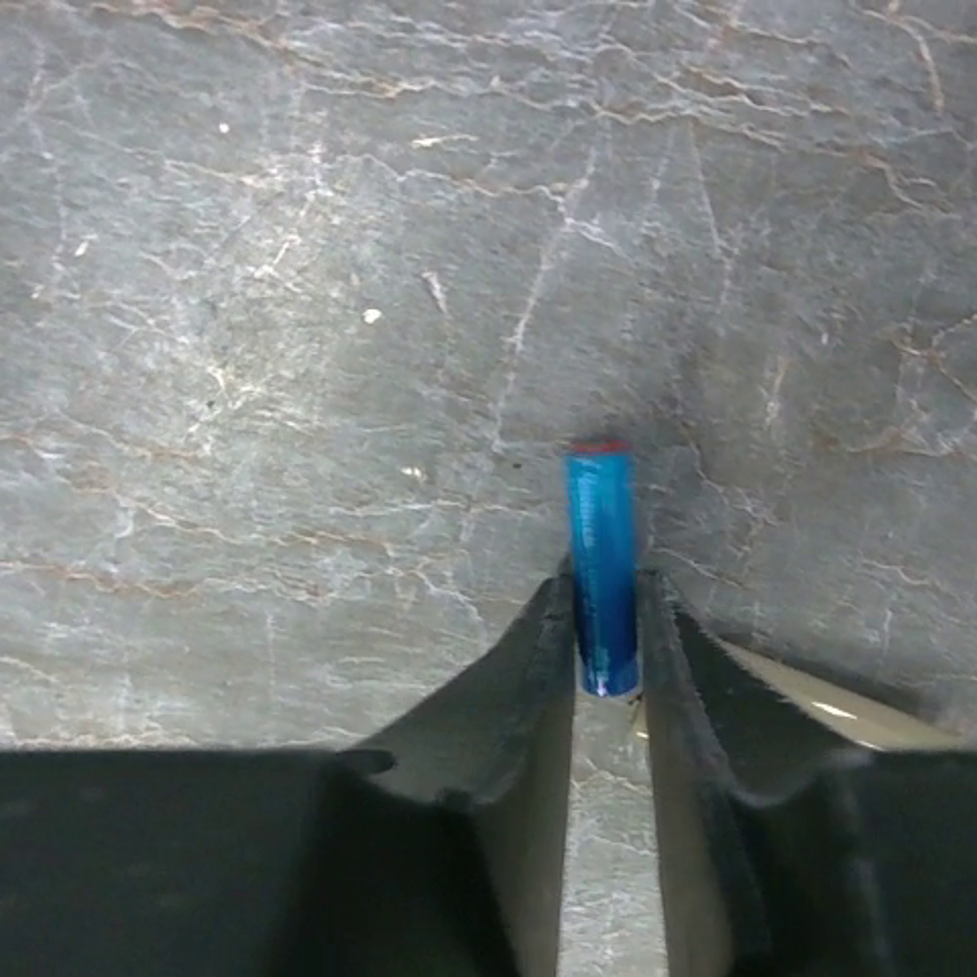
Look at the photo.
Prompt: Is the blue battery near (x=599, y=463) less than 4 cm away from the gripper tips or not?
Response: yes

